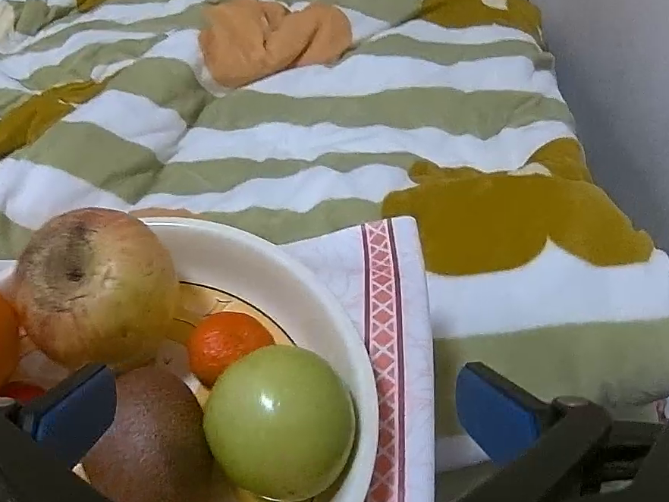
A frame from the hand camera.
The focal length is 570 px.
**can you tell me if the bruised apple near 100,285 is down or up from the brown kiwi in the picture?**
up

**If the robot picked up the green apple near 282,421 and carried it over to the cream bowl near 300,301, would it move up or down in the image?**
up

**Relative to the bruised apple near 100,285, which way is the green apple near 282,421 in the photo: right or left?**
right

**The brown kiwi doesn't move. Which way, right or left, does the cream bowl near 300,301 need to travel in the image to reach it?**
left

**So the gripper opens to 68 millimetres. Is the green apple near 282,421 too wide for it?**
no

